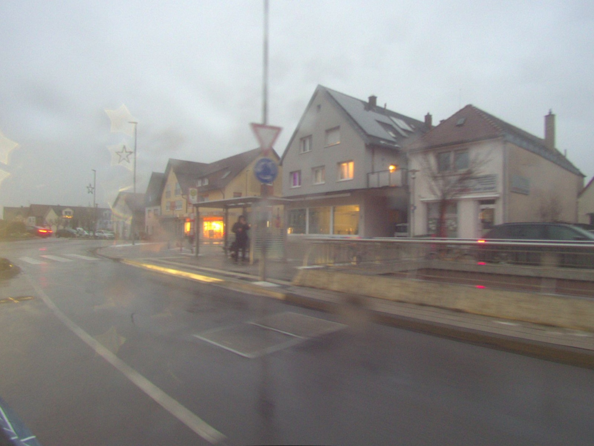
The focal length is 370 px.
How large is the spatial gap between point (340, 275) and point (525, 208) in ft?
61.0

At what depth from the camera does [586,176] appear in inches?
1317

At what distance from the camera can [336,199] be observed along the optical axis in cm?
2832

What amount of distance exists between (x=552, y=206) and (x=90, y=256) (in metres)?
28.1

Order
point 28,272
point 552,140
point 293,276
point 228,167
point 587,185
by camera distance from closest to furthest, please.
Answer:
point 293,276, point 28,272, point 552,140, point 587,185, point 228,167

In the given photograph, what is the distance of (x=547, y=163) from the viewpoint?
24.0 metres

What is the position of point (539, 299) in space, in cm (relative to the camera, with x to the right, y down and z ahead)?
(624, 191, 962)

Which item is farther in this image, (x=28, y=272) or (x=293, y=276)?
(x=28, y=272)

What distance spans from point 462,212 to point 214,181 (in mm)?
34902

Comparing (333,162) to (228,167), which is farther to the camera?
(228,167)

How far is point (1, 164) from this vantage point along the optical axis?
11.7 metres

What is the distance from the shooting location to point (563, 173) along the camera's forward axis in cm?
2696

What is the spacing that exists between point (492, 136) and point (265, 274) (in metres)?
16.4

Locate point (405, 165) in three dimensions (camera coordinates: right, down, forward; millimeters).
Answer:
(8499, -4364, 29063)

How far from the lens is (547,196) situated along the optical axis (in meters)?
24.1

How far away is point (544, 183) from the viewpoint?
23.6m

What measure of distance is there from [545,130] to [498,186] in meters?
11.7

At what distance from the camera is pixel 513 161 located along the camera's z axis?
2039cm

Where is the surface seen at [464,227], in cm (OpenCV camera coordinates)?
(963, 24, 2143)

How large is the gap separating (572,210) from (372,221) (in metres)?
15.8

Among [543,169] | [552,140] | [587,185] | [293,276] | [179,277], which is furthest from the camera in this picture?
[587,185]

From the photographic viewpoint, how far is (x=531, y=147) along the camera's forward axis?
21.9 meters

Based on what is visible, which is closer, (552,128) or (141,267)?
(141,267)
